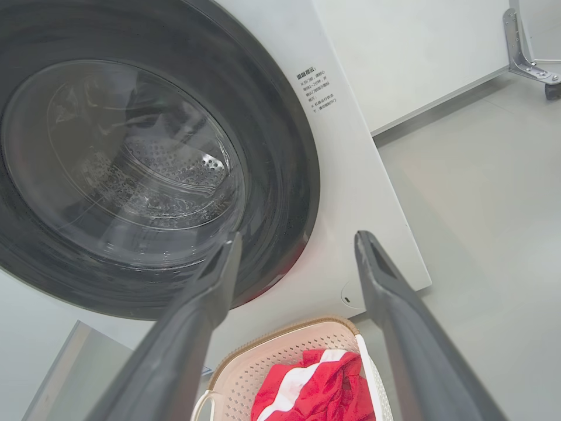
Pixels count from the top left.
Q1. If you measured from the camera, would the point at column 254, row 394 or the point at column 488, row 330 be closer?
A1. The point at column 488, row 330.

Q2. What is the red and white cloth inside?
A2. The red and white cloth is in a pink basket.

Q3. I want to know how far the laundry basket seen at column 285, row 357 is from the camera.
A3. 499 millimetres.

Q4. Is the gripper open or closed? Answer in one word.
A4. Open

Q5. What is the distance between the camera and the point at column 314, row 265?
A5. 465 millimetres.

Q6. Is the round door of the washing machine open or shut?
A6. Shut

